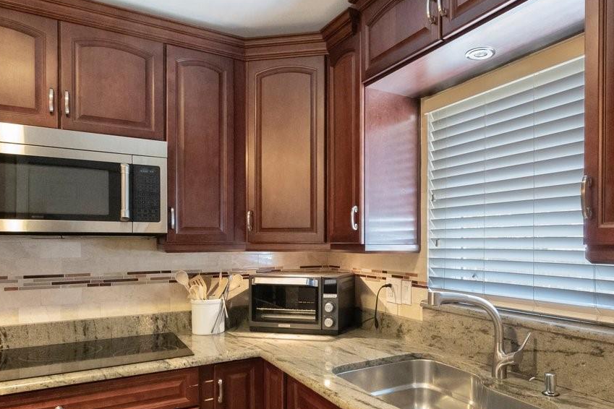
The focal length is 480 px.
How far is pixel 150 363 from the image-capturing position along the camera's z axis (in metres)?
1.92

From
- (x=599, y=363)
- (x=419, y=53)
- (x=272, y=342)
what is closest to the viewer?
(x=599, y=363)

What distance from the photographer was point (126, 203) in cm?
216

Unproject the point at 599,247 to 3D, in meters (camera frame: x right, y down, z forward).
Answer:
(0.66, 0.10, 0.99)

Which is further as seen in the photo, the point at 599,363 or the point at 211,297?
the point at 211,297

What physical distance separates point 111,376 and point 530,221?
1.62 metres

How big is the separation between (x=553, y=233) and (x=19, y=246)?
2.21 meters

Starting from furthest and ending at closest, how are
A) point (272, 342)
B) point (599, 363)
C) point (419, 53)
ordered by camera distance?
point (272, 342) > point (419, 53) > point (599, 363)

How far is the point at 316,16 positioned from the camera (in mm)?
2298

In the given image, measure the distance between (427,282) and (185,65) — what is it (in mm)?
1482

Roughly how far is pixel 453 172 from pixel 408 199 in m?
0.26

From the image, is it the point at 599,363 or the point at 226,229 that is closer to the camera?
the point at 599,363

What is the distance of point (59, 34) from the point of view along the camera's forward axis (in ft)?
7.22

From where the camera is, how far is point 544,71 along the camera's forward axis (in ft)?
5.17

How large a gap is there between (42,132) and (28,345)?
37.3 inches

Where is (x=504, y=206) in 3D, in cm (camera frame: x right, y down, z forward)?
(76, 1, 175)

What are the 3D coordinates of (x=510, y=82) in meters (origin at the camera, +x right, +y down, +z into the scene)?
(0.75, -0.44, 1.71)

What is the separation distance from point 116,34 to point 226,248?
3.35 feet

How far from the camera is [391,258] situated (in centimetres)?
233

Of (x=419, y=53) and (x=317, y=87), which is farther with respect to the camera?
(x=317, y=87)

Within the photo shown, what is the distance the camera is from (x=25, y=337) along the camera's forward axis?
2.29 meters

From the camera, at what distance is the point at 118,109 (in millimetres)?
2256

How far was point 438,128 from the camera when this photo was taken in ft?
6.92
